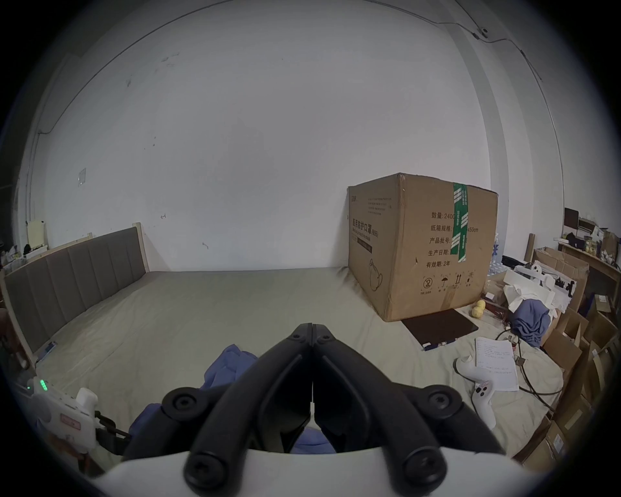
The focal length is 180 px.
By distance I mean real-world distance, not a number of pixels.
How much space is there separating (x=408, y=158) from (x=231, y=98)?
121.9cm

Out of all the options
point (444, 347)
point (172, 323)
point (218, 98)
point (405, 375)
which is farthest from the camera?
point (218, 98)

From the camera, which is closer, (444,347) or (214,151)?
(444,347)

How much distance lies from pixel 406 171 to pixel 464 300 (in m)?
0.856

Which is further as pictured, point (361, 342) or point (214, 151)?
point (214, 151)

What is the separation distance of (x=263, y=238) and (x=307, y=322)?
2.122ft

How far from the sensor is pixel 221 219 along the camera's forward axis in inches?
41.26

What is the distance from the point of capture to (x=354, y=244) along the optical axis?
101.6cm

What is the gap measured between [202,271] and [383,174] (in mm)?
1323

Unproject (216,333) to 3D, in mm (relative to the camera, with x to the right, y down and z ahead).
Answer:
(-311, 278, 518)

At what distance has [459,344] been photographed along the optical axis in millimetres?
396

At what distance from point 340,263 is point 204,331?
87.3 centimetres

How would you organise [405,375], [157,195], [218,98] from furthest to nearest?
[157,195], [218,98], [405,375]

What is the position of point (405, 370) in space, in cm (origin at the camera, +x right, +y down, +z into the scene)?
(24.1, 30.8, 36.0)

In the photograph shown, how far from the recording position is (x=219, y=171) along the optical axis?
0.975m

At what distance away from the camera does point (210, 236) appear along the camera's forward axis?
42.03 inches

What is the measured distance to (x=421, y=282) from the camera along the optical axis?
1.791 feet

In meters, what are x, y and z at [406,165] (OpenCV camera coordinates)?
(0.630, -0.546, 1.024)

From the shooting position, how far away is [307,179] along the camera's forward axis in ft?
3.378

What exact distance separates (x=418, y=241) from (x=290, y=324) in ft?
1.630

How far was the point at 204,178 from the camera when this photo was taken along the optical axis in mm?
977

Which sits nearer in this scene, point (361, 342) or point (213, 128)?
point (361, 342)

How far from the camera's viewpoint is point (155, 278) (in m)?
0.927
